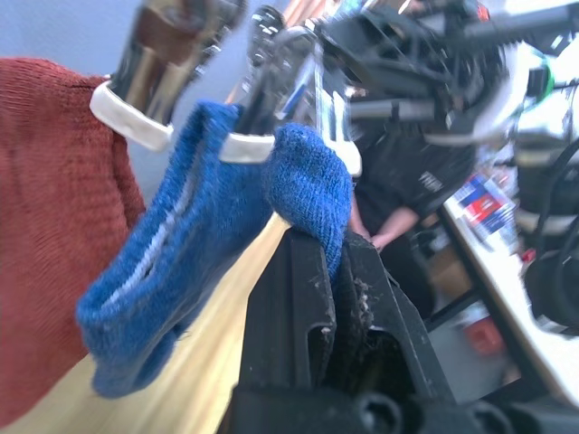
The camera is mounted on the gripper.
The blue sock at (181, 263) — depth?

Somewhere near 110 mm.

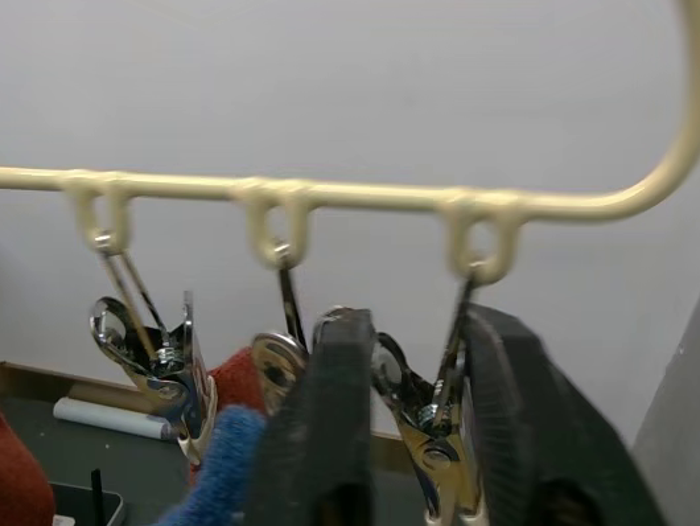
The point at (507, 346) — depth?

Somewhere near 81 mm.

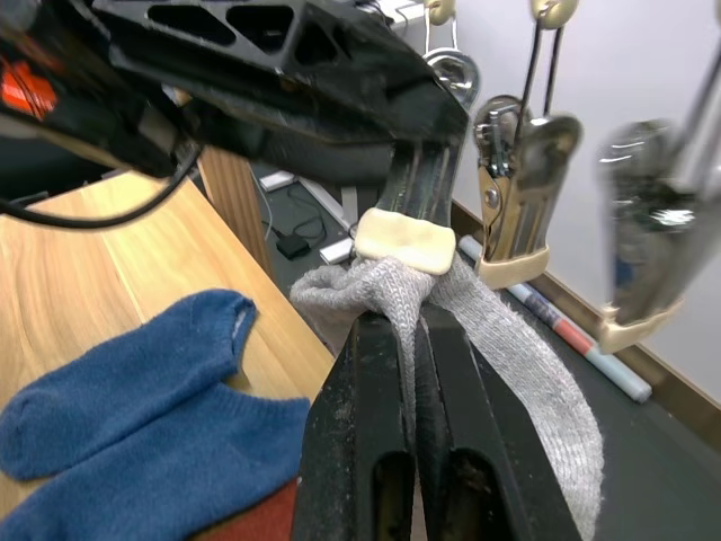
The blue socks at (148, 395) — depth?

Somewhere near 287 mm.

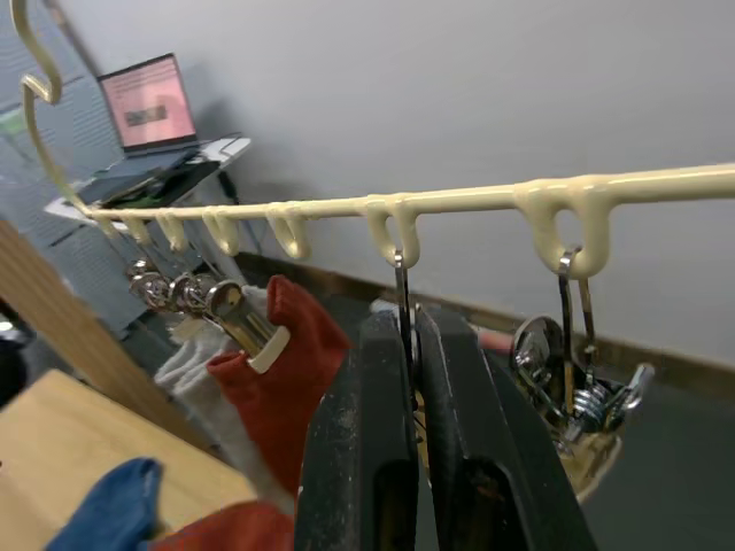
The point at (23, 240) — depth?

Somewhere near 414 mm.

